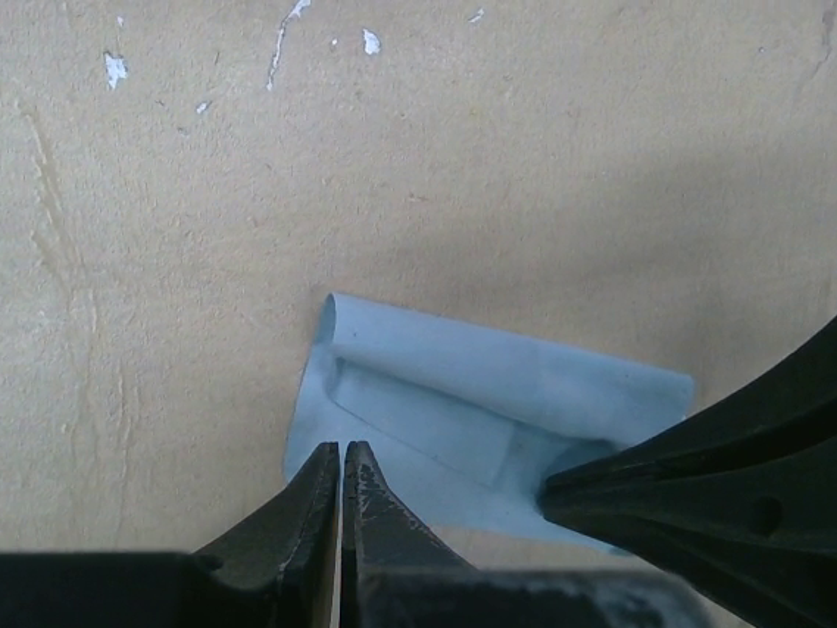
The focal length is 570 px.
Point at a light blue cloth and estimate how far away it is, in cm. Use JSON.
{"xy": [471, 412], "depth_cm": 18.1}
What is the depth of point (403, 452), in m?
0.18
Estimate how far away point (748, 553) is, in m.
0.14
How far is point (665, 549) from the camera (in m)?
0.15
